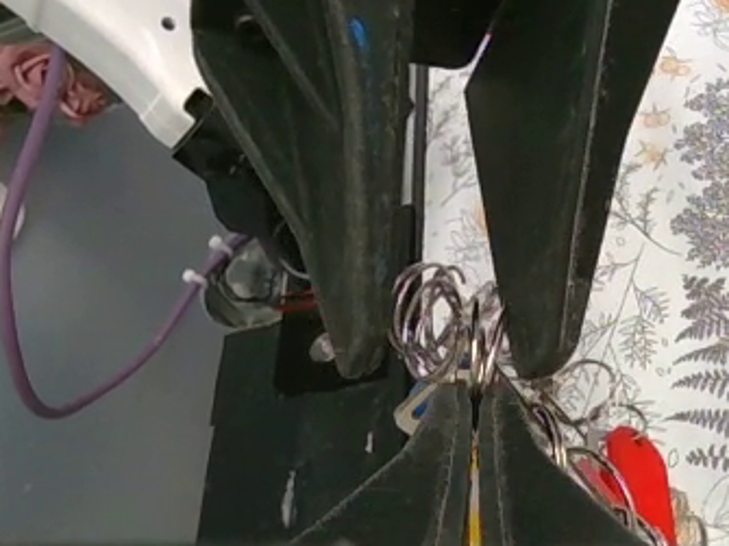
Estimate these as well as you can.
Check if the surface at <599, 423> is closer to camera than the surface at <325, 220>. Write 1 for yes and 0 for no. 0
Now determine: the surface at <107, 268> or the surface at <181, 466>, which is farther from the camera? The surface at <107, 268>
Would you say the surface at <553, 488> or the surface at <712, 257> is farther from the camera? The surface at <712, 257>
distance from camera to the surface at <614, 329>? 43 cm
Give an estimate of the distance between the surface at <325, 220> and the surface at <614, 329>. 32 cm
